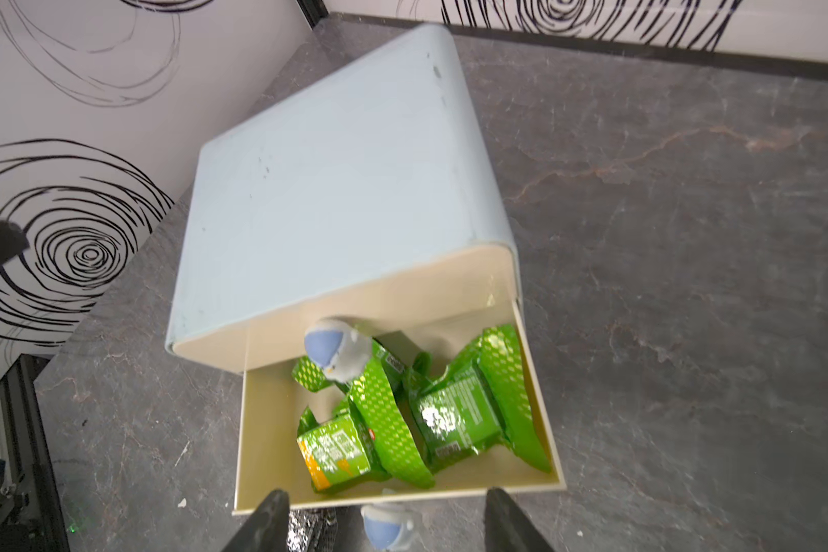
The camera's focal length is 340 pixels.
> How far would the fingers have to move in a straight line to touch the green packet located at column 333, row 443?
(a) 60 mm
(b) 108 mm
(b) 108 mm
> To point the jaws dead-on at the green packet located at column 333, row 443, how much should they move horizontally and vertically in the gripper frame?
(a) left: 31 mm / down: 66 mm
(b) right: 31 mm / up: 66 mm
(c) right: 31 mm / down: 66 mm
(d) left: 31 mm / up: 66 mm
(a) left: 31 mm / down: 66 mm
